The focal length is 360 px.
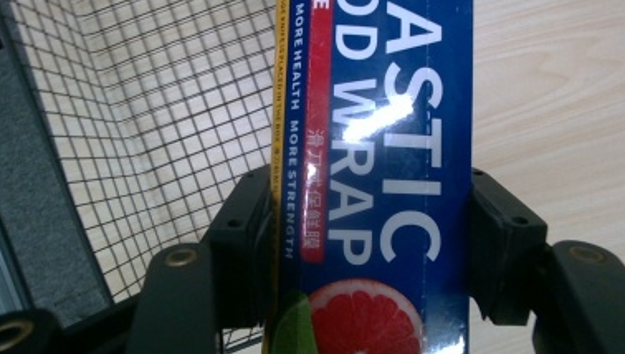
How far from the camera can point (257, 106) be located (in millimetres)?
259

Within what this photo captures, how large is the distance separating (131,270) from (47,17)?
18.8 centimetres

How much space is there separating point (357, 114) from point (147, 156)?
0.221m

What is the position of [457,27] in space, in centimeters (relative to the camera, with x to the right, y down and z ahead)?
(3.5, -3.6, 8.3)

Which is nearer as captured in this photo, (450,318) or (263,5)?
(450,318)

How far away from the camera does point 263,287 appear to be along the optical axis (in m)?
0.079

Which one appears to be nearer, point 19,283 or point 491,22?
point 19,283

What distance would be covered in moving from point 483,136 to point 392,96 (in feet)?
0.678

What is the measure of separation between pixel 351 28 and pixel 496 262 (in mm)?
60

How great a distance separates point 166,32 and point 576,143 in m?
0.310

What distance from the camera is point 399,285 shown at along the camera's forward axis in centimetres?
7.9

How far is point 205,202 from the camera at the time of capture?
0.866 ft

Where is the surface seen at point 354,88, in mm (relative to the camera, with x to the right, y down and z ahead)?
(10, -20, 81)

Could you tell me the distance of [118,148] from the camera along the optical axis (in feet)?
0.853

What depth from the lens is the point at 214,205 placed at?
263 mm

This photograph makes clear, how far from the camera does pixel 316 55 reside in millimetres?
81

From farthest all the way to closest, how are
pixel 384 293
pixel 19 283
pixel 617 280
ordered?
pixel 19 283 → pixel 384 293 → pixel 617 280

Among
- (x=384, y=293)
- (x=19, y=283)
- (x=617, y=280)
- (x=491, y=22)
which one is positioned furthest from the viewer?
(x=491, y=22)

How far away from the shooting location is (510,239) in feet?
0.225

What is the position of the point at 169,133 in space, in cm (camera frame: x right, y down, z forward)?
(-10.2, -3.2, 26.1)

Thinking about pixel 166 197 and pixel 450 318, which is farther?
pixel 166 197

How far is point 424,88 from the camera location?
82 mm

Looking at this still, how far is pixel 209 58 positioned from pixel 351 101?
207mm
